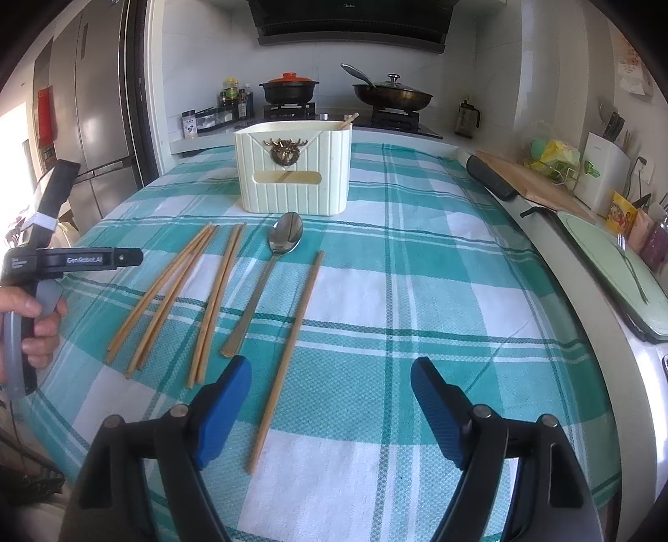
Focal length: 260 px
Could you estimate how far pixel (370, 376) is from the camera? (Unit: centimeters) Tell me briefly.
Along the camera's viewing axis, pixel (370, 376) is 18.2 centimeters out.
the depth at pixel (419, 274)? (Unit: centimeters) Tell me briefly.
Looking through the camera, pixel (419, 274) is about 26.9 centimeters away.
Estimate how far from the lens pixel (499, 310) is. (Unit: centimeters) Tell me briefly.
Pixel (499, 310) lies at roughly 23.0 centimeters from the camera.
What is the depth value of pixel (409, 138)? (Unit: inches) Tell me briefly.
The estimated depth of pixel (409, 138) from the camera is 26.0 inches.
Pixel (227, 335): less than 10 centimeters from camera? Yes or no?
no
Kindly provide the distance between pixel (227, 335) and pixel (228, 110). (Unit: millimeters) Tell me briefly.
Going straight from pixel (227, 335) to pixel (228, 110) covers 1186 millimeters.
